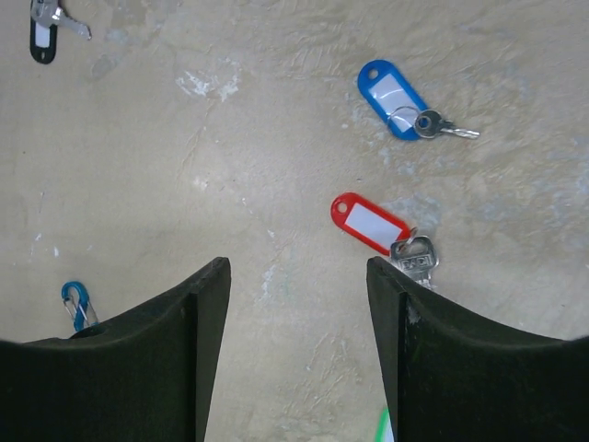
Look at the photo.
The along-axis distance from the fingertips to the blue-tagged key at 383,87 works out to 10 cm.
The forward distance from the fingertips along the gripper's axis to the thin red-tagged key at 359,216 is 5 cm.
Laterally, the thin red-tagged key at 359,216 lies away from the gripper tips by 4 cm right.
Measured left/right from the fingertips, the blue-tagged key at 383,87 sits 5 cm right.
